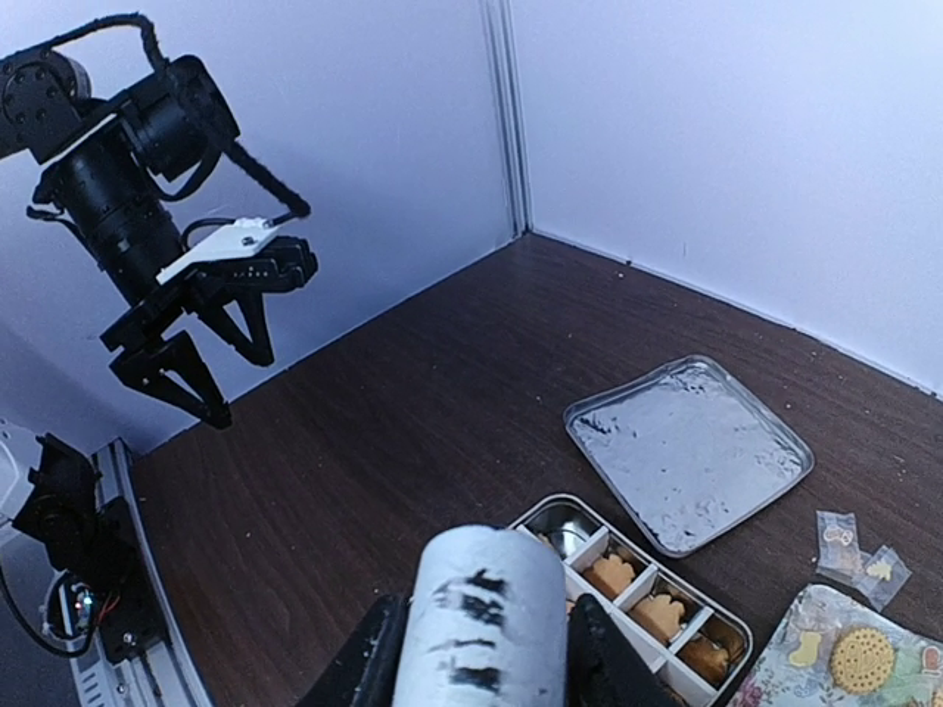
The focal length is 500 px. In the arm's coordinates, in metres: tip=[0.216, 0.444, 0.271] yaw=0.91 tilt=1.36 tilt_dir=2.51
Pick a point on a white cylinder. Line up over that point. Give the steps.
White cylinder: at (486, 589)
Where the gripper would land: (487, 617)
Error right in the picture ≈ 0.004 m
Error up in the picture ≈ -0.011 m (measured parallel to the ground, though from here the point appears above the landing spot)
Picture right, in the arm's axes = (cos(yaw), sin(yaw)) = (cos(0.91), sin(0.91)) = (0.614, 0.790)
Picture up, in the arm's axes = (-sin(yaw), cos(yaw)) = (-0.790, 0.614)
Move = error right × picture right + error up × picture up = 0.004 × (0.614, 0.790) + (-0.011) × (-0.790, 0.614) = (0.011, -0.004) m
Goal = tip + move = (0.216, 0.444) + (0.011, -0.004) = (0.227, 0.440) m
Distance to move = √(0.011² + (-0.004)²) = 0.012 m
Already lined up (within 0.02 m)? 0.012 < 0.02, so yes
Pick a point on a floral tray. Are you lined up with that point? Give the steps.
Floral tray: at (781, 670)
Where the gripper would land: (487, 617)
Error right in the picture ≈ 0.169 m
Error up in the picture ≈ 0.032 m (measured parallel to the ground, though from here the point appears below the landing spot)
Picture right, in the arm's axes = (cos(yaw), sin(yaw)) = (cos(0.91), sin(0.91)) = (0.614, 0.790)
Picture up, in the arm's axes = (-sin(yaw), cos(yaw)) = (-0.790, 0.614)
Move = error right × picture right + error up × picture up = 0.169 × (0.614, 0.790) + 0.032 × (-0.790, 0.614) = (0.078, 0.153) m
Goal = tip + move = (0.216, 0.444) + (0.078, 0.153) = (0.294, 0.597) m
Distance to move = √(0.078² + 0.153²) = 0.172 m
Lined up (within 0.02 m)? 0.172 ≥ 0.02, so no
